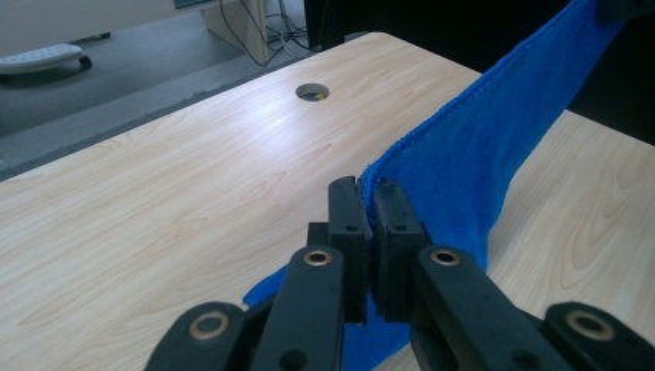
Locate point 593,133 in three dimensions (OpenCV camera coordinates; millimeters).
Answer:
(362, -71, 453)

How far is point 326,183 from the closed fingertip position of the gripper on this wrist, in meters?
0.257

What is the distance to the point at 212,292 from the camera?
0.279 meters

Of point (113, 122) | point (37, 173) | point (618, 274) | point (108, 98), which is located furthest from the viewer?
point (108, 98)

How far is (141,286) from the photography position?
280mm

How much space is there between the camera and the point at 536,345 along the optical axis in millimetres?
46

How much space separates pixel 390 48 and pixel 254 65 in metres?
1.271

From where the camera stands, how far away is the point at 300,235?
1.047 ft

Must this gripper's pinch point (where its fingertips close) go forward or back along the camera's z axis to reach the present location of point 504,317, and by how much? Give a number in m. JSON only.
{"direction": "back", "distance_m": 0.062}

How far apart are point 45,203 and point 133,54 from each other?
5.644 ft

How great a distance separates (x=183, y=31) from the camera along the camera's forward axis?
76.36 inches

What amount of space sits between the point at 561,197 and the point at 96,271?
471mm

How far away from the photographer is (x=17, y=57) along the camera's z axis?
145.5 cm

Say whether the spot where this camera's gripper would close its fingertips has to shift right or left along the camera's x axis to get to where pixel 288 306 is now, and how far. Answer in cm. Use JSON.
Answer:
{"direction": "left", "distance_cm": 1.6}

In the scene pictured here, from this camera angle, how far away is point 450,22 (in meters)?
1.230

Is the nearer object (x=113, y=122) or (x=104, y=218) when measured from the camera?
(x=104, y=218)

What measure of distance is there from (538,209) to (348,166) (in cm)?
20.9

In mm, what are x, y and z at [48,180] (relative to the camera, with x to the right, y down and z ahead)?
(-300, -6, 357)

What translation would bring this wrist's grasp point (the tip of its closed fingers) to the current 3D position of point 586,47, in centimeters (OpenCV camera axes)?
(16.8, -10.3, 11.5)

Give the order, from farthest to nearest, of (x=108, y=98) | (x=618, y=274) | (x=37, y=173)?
1. (x=108, y=98)
2. (x=37, y=173)
3. (x=618, y=274)

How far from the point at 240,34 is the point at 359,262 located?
6.263 ft

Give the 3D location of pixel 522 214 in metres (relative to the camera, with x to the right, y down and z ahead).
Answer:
(0.204, 0.030, 0.350)

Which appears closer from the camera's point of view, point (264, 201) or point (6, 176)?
point (264, 201)

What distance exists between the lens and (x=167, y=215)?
0.331 m

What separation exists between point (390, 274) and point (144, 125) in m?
0.439

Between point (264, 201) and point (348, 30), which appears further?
point (348, 30)

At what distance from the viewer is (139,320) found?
261 mm
